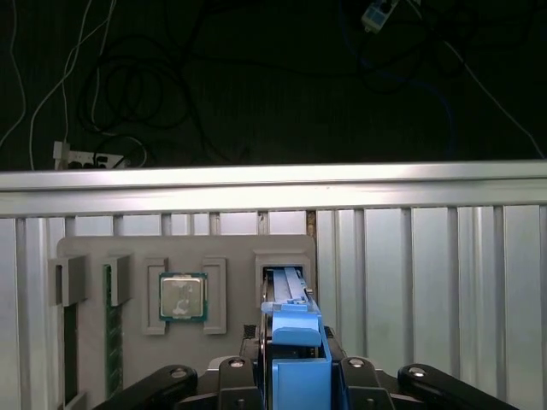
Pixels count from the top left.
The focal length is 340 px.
Tell me which of the surface at (167, 146) and the grey parts tray at (231, 248) is more distant from the lens. That would be the surface at (167, 146).
The grey parts tray at (231, 248) and the processor chip at (181, 296): distance? Round it. Close to 5 cm.
how far the disk at (294, 330) from the surface at (164, 145)
Round it. They're about 107 cm apart.
Looking at this photo, what's the depth of the disk at (294, 330)? Round it. Depth: 13 cm.
Estimate depth: the processor chip at (181, 296). Round it. Roughly 26 cm.
